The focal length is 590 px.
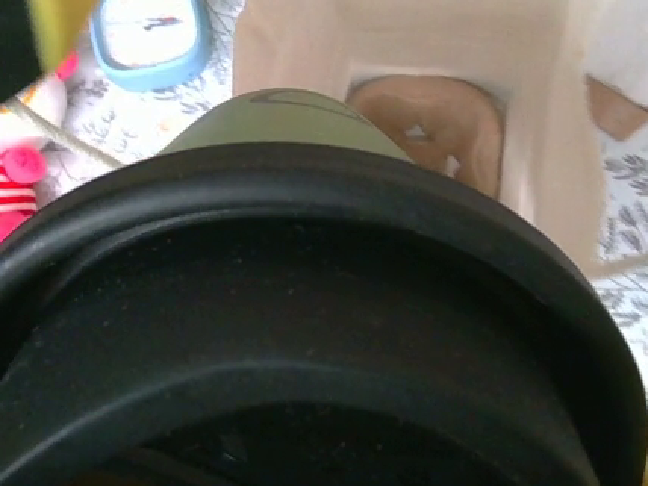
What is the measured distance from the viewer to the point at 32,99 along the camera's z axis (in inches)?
17.04

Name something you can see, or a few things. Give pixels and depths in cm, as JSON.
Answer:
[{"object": "blue square clock", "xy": [152, 28], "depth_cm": 46.0}, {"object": "takeout coffee", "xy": [282, 341], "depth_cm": 5.0}]

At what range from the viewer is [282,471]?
0.208 feet

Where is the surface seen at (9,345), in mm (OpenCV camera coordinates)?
(-36, 12, 65)

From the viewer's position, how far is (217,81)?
1.586ft

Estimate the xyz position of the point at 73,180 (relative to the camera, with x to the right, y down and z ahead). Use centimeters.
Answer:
(-21.5, -5.3, 48.7)

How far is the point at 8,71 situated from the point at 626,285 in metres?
0.430

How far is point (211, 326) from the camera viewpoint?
0.051 metres

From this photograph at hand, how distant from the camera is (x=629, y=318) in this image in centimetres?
42.6

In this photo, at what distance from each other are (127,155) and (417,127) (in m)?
0.239

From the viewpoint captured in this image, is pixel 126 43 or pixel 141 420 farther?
pixel 126 43

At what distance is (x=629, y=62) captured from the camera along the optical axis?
1.298 ft

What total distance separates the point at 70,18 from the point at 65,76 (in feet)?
1.362

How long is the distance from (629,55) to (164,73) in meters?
0.332

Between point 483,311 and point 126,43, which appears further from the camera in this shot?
point 126,43

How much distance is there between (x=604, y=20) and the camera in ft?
1.327

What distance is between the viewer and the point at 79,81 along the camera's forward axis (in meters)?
0.499

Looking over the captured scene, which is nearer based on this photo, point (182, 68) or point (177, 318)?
point (177, 318)
